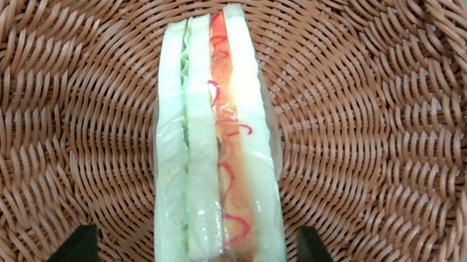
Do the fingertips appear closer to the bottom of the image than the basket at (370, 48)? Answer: yes
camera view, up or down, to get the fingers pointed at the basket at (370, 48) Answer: up
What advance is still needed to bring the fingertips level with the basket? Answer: roughly 0.072m
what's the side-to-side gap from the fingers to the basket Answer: right by 0.104m
